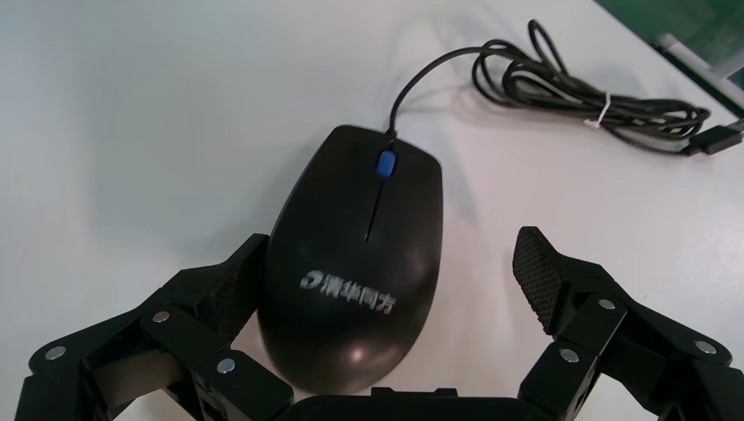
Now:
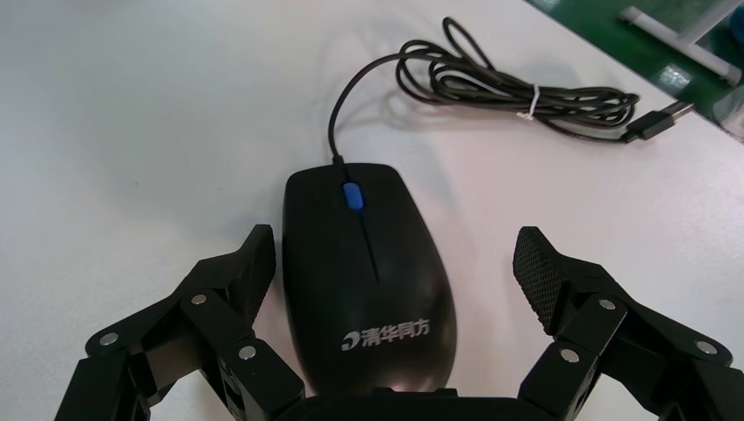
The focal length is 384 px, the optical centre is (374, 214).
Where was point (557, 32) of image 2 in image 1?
[623, 42]
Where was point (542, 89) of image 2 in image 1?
[613, 98]
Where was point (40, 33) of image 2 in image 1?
out of view
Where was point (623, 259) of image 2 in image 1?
[680, 273]
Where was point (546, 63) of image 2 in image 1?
[611, 72]
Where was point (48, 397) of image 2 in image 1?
hidden
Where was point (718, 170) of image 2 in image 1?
out of view
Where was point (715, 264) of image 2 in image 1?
out of view
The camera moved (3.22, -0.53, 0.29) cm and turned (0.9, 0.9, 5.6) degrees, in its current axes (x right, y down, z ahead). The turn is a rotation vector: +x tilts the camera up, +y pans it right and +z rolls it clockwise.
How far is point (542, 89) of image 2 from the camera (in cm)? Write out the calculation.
Match in image 1: (613, 98)
Lens distortion: small
Without the rotation = (613, 98) rotated by (-0.9, -0.9, -5.6) degrees = (592, 83)
Disparity in x = 592 − 542 = 50 px
Pixels from centre = 592 − 374 = 218 px
Depth = (focal length × move right − pixels from centre × move ahead) / disparity = (384 × 3.22 − 218 × 0.29) / 50 = (1236.48 − 63.22) / 50 = 1173.26 / 50 = 23.5 cm
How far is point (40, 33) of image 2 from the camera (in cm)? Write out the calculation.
Match in image 1: out of view, so can't triangulate
Estimated depth ≈ 19.8 cm
